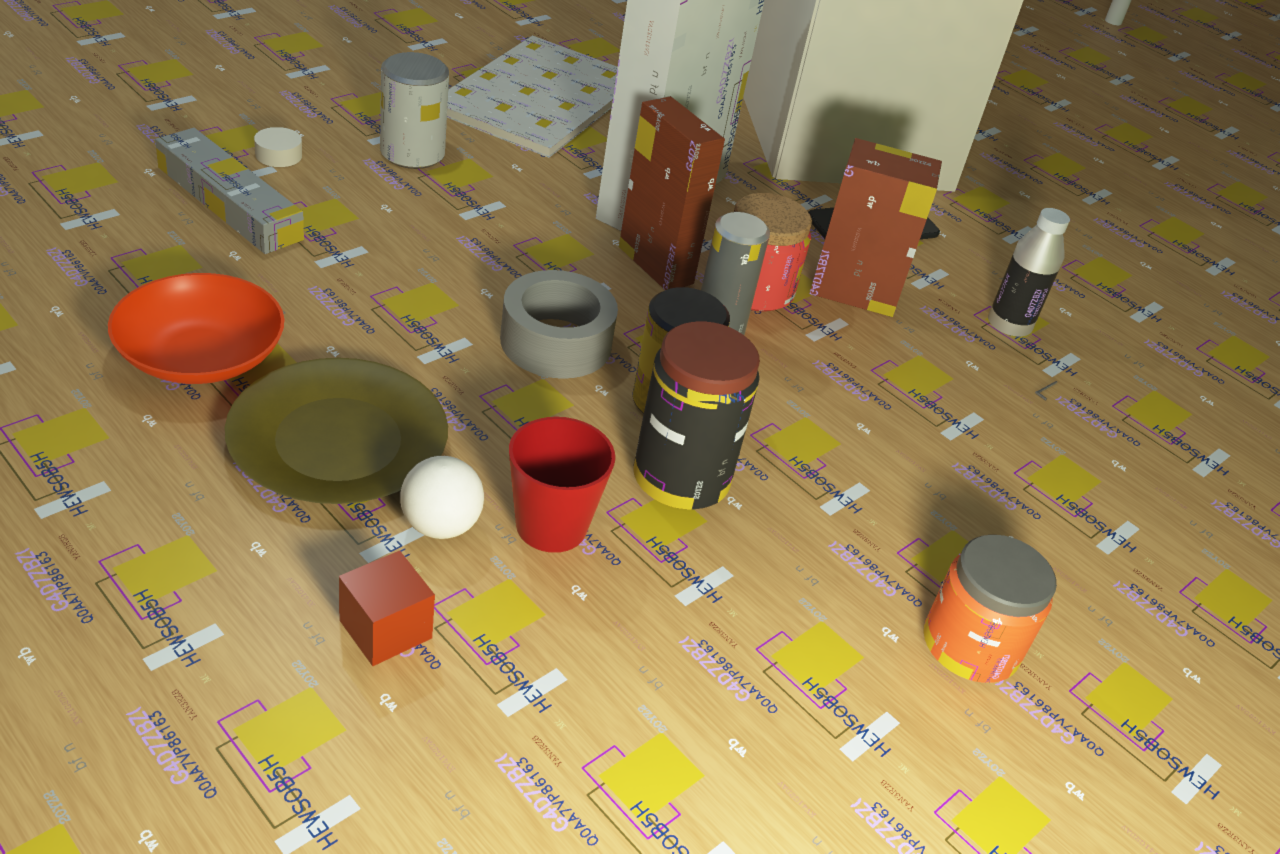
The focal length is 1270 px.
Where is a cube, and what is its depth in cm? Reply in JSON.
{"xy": [386, 607], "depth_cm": 91.1}
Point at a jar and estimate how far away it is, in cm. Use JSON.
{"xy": [990, 608], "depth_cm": 95.2}
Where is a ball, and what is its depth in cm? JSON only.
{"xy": [442, 497], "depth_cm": 99.1}
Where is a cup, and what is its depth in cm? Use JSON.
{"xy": [558, 465], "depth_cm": 106.2}
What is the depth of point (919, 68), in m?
1.478
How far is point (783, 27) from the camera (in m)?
1.532
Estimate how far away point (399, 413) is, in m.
1.130
